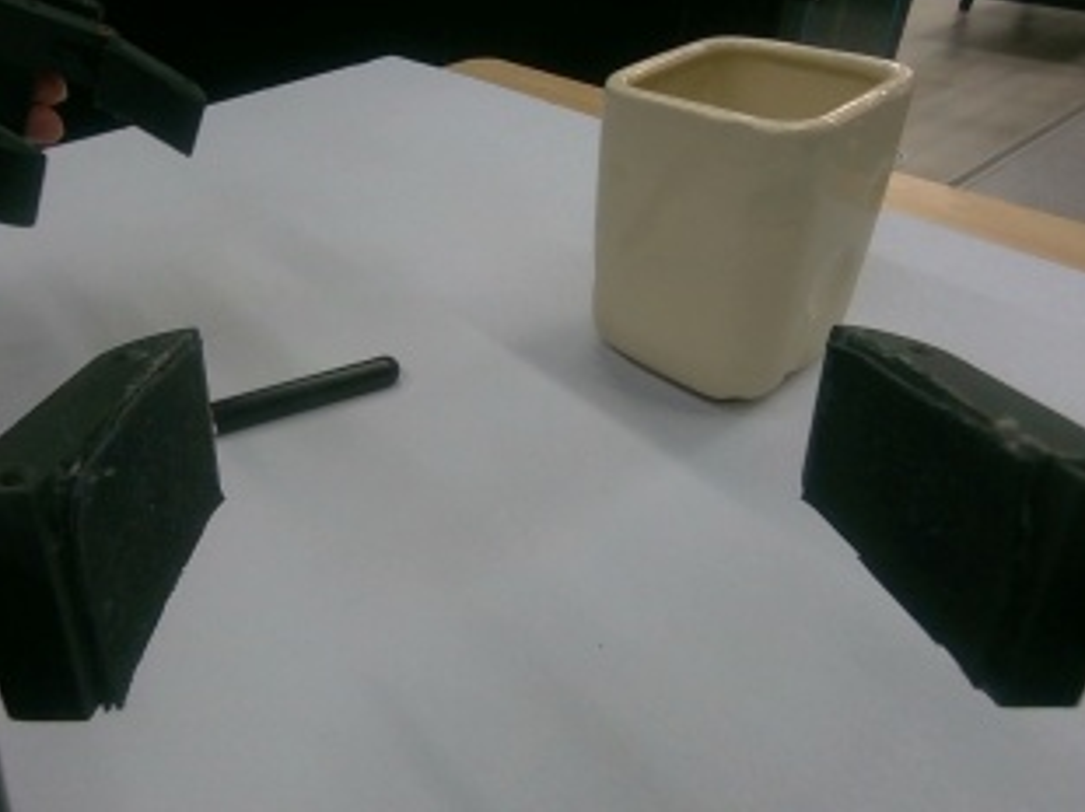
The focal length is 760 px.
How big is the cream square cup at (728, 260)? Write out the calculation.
True span ≈ 13.3 cm
Opposite edges: (706, 393), (767, 41)
Span in the image = √((767 - 706)² + (393 - 41)²) = 357 px
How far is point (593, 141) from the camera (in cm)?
49.6
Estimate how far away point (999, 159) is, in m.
2.05
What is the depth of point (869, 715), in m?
0.19
